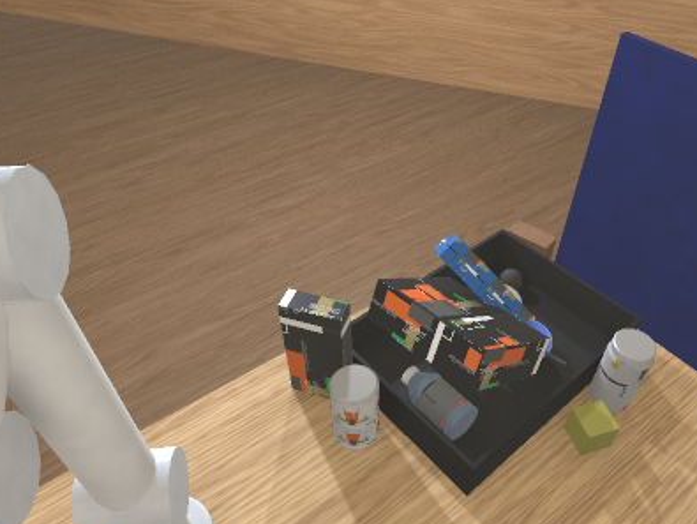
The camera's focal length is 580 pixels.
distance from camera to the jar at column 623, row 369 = 77.1 cm
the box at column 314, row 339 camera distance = 80.0 cm
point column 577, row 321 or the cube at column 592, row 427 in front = the cube at column 592, row 427
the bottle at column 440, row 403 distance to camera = 80.6 cm
